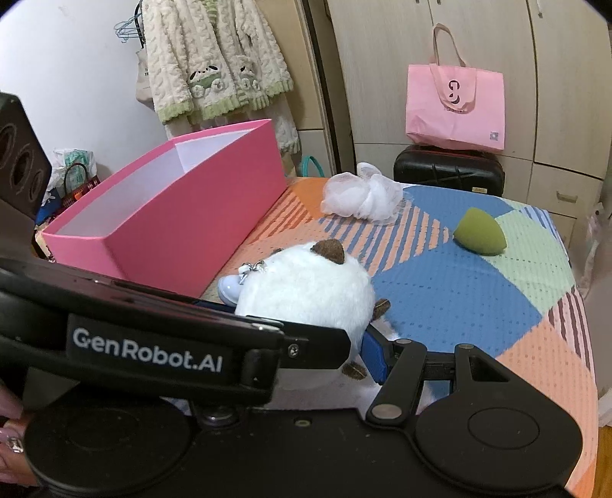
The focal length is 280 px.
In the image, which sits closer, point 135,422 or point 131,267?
point 135,422

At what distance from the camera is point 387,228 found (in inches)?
11.74

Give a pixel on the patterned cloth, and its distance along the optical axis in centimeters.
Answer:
(459,291), 21.1 centimeters

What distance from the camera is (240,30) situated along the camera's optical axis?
79.4cm

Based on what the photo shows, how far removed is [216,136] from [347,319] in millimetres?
386

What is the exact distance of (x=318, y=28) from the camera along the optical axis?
89.0cm

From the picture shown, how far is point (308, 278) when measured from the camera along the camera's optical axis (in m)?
0.128

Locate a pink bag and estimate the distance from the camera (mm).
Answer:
(455, 107), 658 mm

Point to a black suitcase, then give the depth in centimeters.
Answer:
(447, 168), 71.5 centimeters

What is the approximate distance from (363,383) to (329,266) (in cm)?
8.9

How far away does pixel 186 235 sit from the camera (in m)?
0.242

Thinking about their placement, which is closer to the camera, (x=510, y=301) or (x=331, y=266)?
(x=331, y=266)

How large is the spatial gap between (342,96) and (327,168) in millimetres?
356

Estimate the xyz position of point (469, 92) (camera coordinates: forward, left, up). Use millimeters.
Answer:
(617, -494, 514)

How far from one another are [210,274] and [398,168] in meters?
0.726

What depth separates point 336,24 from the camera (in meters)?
0.725

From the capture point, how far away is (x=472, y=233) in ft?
0.747

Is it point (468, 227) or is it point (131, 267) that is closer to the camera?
point (131, 267)

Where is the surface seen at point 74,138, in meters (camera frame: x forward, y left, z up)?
(0.938, 1.081, 0.616)

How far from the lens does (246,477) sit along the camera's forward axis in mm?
39
